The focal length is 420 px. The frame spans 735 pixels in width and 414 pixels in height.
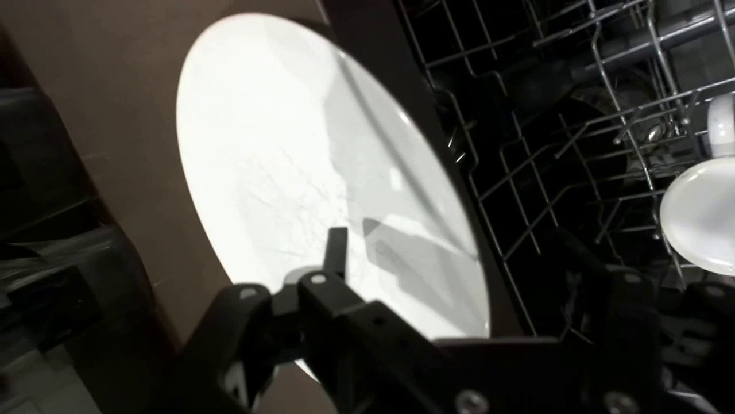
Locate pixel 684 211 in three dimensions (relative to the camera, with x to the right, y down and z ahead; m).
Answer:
(0.218, 0.003, 0.292)

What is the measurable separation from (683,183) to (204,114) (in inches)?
12.21

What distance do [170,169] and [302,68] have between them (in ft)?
0.689

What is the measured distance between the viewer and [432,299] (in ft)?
0.531

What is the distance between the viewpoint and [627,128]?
0.368m

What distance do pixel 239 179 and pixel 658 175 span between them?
38.6 cm

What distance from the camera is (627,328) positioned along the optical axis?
0.093m

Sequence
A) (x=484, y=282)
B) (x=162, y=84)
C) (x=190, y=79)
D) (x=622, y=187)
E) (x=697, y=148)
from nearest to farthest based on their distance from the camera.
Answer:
1. (x=484, y=282)
2. (x=190, y=79)
3. (x=162, y=84)
4. (x=697, y=148)
5. (x=622, y=187)

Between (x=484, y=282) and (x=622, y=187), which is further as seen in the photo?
(x=622, y=187)

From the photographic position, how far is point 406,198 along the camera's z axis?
14.6 centimetres

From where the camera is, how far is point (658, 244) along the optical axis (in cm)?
40.8

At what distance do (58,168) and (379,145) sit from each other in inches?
20.79

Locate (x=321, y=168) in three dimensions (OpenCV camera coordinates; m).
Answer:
(-0.020, -0.016, 0.176)

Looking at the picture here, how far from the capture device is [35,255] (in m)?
0.449

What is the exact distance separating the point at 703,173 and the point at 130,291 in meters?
0.588

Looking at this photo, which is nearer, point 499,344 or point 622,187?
point 499,344

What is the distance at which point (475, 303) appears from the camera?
0.472ft

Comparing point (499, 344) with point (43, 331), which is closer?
point (499, 344)

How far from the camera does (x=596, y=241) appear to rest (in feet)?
1.385

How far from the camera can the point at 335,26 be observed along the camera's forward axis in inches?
6.06

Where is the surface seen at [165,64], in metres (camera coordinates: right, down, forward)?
(-0.122, -0.086, 0.252)

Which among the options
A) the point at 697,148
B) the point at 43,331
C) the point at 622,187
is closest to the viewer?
the point at 697,148
